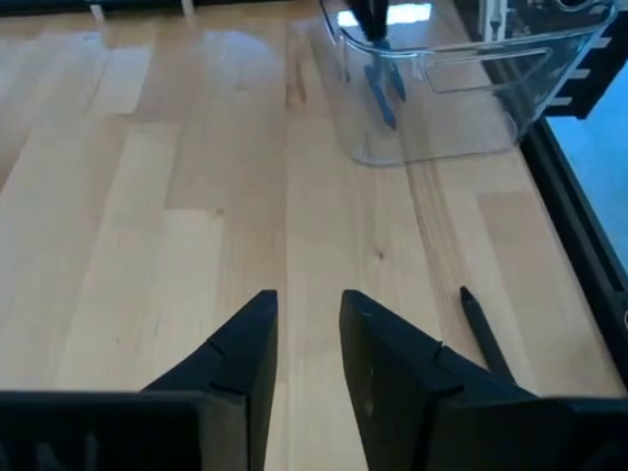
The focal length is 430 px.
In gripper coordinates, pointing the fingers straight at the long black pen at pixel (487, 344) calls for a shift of 117 millimetres right and 88 millimetres down.
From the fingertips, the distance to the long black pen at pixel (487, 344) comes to 188 millimetres.
